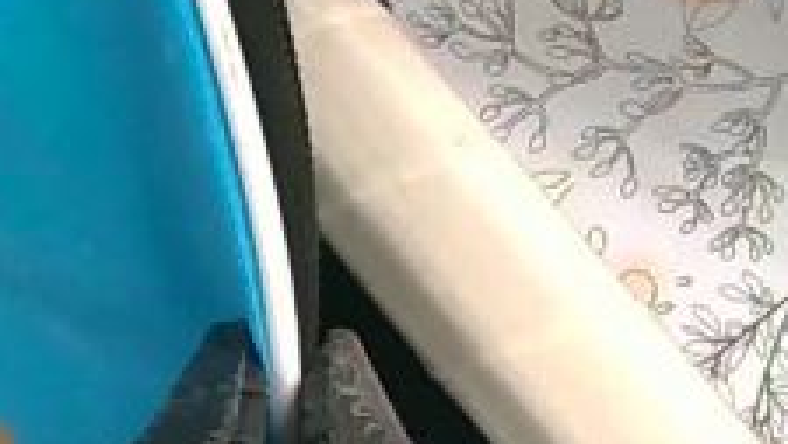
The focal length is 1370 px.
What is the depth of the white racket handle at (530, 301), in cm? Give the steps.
True size ≈ 2.4 cm
Endpoints: (443, 378), (588, 251)
Apparent size = √((588 − 443)² + (378 − 251)²) = 193 px
Depth = focal length × true size / apparent size = 1370 × 2.4 / 193 = 17.0 cm
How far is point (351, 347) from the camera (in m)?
0.138
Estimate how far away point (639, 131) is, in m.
0.313
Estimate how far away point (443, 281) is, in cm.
16.6
